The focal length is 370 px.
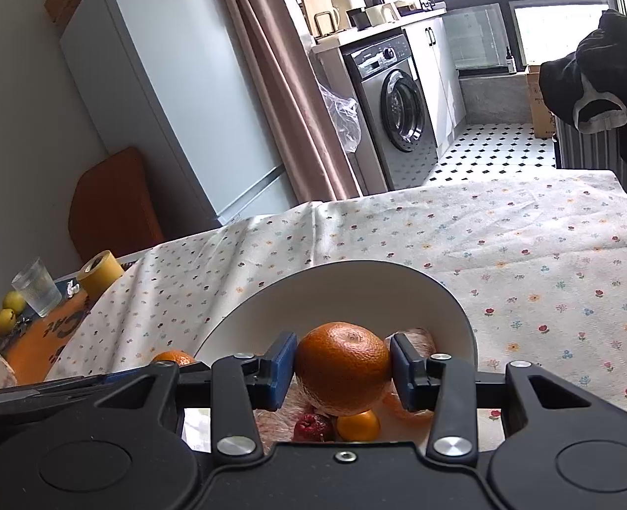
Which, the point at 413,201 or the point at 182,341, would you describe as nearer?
the point at 182,341

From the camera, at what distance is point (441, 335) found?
0.735 feet

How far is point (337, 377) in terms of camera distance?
0.379 ft

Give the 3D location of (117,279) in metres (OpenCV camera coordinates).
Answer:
(-0.319, 0.040, 0.538)

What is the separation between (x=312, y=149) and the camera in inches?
48.48

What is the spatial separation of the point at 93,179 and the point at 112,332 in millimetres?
951

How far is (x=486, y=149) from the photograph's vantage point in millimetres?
2059

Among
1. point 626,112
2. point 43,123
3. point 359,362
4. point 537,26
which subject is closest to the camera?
point 359,362

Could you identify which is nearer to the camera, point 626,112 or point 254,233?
point 254,233

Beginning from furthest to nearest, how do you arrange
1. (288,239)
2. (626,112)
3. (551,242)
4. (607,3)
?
(607,3) → (626,112) → (288,239) → (551,242)

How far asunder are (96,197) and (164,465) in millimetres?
1329

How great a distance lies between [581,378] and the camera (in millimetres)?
175

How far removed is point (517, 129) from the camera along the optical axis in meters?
2.135

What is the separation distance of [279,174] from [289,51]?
1.435ft

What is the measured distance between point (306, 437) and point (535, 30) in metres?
2.775

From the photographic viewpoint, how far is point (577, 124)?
80.4 cm

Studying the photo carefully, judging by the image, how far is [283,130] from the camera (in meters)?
1.205

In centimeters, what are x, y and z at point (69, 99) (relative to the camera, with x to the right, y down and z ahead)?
(-95.4, -58.7, 109.8)

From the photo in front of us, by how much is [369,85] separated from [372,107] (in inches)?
4.08

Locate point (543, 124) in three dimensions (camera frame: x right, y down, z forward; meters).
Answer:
(1.410, -0.812, 1.856)

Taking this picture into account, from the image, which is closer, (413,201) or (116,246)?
(413,201)

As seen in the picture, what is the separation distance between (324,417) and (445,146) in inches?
90.74

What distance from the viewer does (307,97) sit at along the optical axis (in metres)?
1.219
